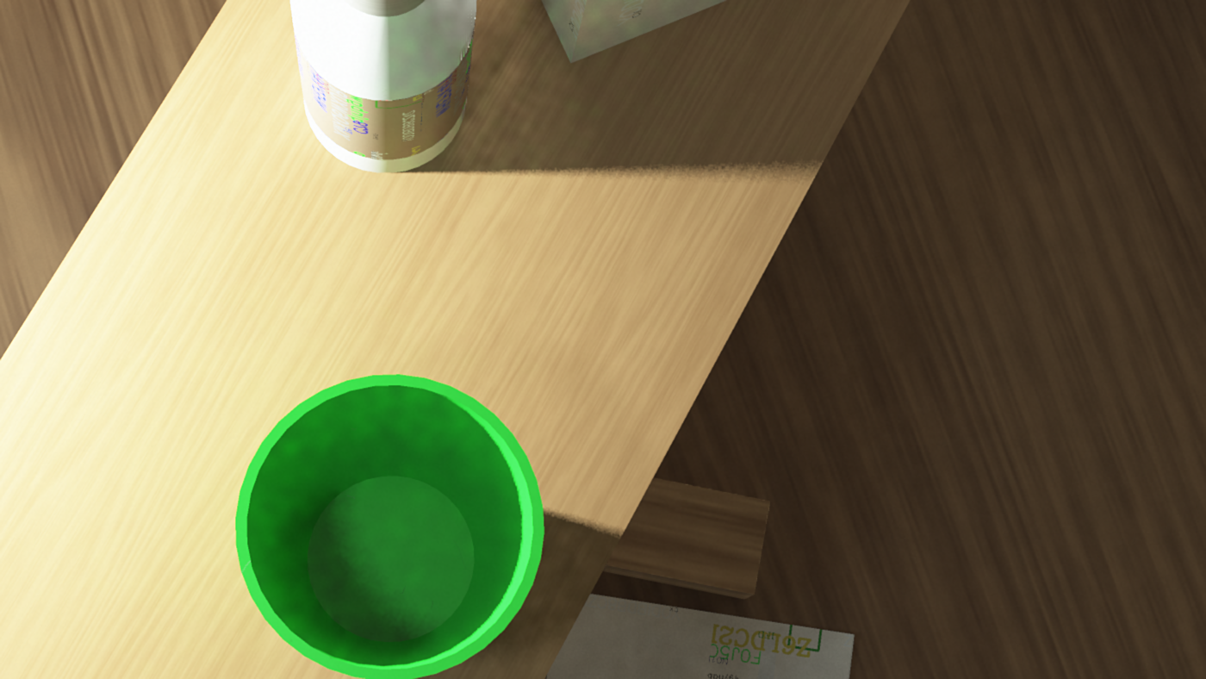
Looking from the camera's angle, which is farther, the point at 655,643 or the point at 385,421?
the point at 655,643

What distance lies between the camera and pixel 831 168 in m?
1.159

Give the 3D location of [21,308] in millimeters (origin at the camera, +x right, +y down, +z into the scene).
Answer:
(-309, -17, 1099)

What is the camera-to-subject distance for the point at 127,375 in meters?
0.643

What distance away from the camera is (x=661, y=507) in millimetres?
1078

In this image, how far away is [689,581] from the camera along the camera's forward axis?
1.072 meters

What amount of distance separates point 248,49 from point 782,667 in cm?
53.4

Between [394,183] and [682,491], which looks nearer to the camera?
[394,183]

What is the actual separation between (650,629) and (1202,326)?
36.1 centimetres

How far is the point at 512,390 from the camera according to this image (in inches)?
25.74

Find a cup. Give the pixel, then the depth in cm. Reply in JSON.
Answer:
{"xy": [389, 526], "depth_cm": 63.7}

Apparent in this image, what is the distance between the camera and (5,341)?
3.591ft

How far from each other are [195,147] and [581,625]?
0.481 metres

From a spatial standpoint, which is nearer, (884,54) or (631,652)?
(631,652)

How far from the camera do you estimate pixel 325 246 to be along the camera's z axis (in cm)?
65.7

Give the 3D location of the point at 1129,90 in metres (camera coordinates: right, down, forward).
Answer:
(0.303, -0.143, 1.187)

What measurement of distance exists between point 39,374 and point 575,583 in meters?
0.179

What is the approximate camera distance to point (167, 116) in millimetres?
661
